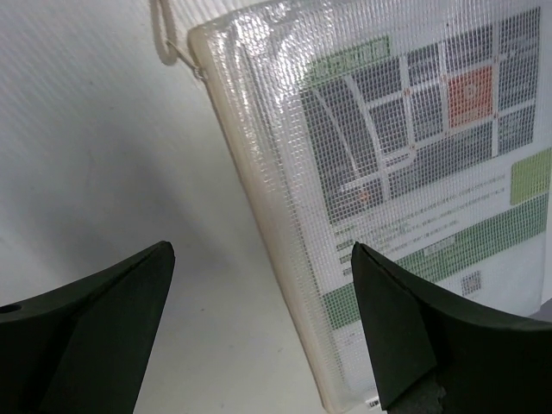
The depth of point <138, 80> is seven inches.
The distance of point <515, 137> from point <448, 62> is about three inches.
The z-distance from the camera to point <515, 137> is ten inches.
Between point <344, 149> and point <297, 40>, the lens is nearest to point <297, 40>.
Point <363, 184> lies at roughly nine inches from the camera.
Of point <222, 341> and point <448, 62>, the shallower in depth is point <448, 62>.
